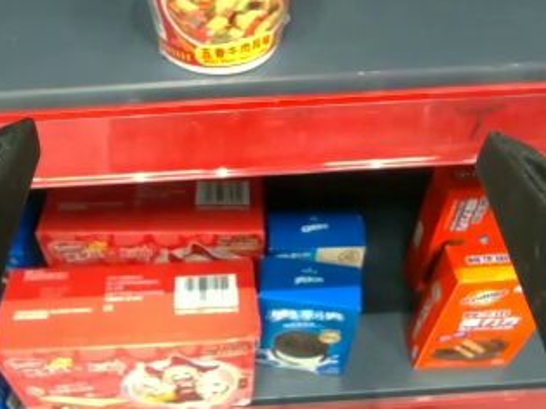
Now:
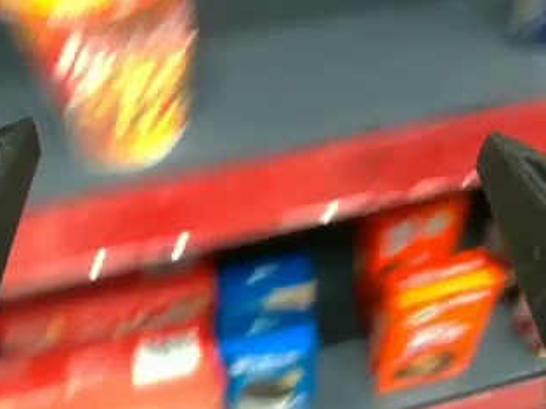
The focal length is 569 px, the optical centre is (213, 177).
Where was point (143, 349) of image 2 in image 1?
[181, 284]
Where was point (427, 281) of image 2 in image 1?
[487, 263]
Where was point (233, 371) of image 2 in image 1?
[269, 320]
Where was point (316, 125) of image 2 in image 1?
[423, 63]
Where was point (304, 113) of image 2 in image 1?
[410, 49]
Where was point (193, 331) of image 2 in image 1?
[233, 276]
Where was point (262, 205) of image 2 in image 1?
[353, 137]
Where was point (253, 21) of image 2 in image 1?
out of view
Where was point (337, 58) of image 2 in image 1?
out of view
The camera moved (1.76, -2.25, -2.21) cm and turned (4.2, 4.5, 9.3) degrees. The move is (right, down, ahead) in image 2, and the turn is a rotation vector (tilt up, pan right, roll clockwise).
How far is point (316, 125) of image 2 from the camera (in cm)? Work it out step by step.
Same point in image 1: (423, 63)
Lens distortion: small
Without the rotation = (423, 63) rotated by (-4.2, -4.5, -9.3) degrees = (354, 80)
Disparity in y = 80 − 125 = -45 px
Pixels from centre = 80 − 177 = -97 px
Depth = (focal length × move down − pixels from centre × move ahead) ÷ disparity = (569 × (-2.25) − (-97) × (-2.21)) ÷ (-45) = (-1280.25 − 214.37) ÷ (-45) = -1494.62 ÷ (-45) = 33.2 cm
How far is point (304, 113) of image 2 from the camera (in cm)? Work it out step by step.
Same point in image 1: (410, 49)
Lens distortion: small
Without the rotation = (410, 49) rotated by (-4.2, -4.5, -9.3) degrees = (340, 69)
Disparity in y = 69 − 113 = -44 px
Pixels from centre = 69 − 177 = -108 px
Depth = (focal length × move down − pixels from centre × move ahead) ÷ disparity = (569 × (-2.25) − (-108) × (-2.21)) ÷ (-44) = (-1280.25 − 238.68) ÷ (-44) = -1518.93 ÷ (-44) = 34.5 cm
